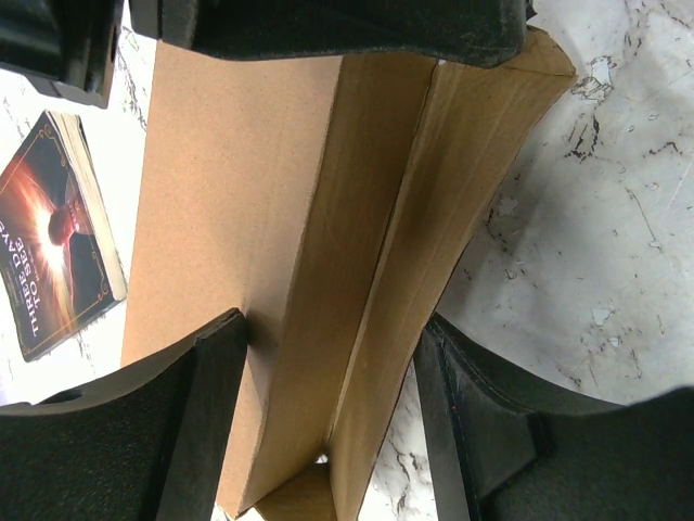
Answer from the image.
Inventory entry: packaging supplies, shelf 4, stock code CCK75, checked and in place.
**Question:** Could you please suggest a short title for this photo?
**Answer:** Robot gripper at work on a marbled surface

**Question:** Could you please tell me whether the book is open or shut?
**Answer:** The book is shut.

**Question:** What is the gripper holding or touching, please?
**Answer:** A brown cardboard box

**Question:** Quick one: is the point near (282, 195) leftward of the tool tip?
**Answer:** yes

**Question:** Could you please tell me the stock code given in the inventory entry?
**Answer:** CCK75

